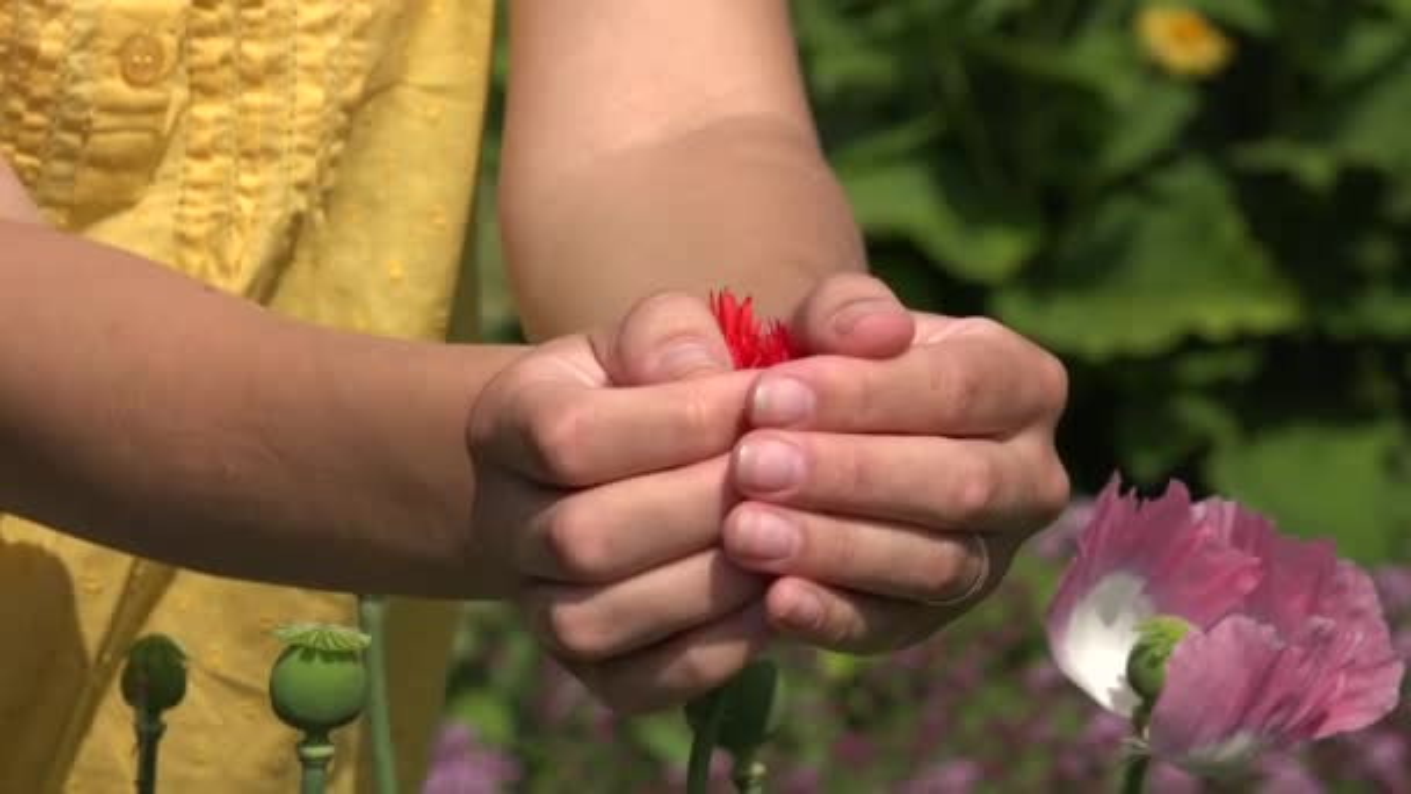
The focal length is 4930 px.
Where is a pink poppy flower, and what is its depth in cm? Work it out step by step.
Pixel: (1238, 632)
Opposite edges: (1066, 572), (1395, 693)
Size in pixels = √((1395 − 1066)² + (693 − 572)²) = 351 px
True size ≈ 8.3 cm
Distance = focal length × true size ÷ size in pixels = 4930 × 8.3 ÷ 351 = 116.6 cm
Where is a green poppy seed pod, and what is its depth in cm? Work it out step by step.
Pixel: (319, 676)
Opposite edges: (305, 732), (333, 628)
Size in pixels = √((333 − 305)² + (732 − 628)²) = 108 px
True size ≈ 2.3 cm
Distance = focal length × true size ÷ size in pixels = 4930 × 2.3 ÷ 108 = 105.0 cm
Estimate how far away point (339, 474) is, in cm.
113.7
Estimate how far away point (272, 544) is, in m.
1.152
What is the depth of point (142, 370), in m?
1.166
